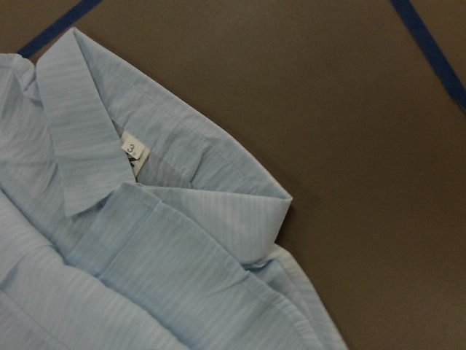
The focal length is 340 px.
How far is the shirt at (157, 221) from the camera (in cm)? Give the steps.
True span ≈ 14.2 cm
Endpoints: (108, 294), (222, 129)
Span in the image = √((222 − 108)² + (294 − 129)²) = 201 px
Depth = focal length × true span / span in the image = 340 × 14.2 / 201 = 24.0 cm
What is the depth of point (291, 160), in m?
0.23
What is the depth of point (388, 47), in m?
0.21
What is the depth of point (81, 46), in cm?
24.5
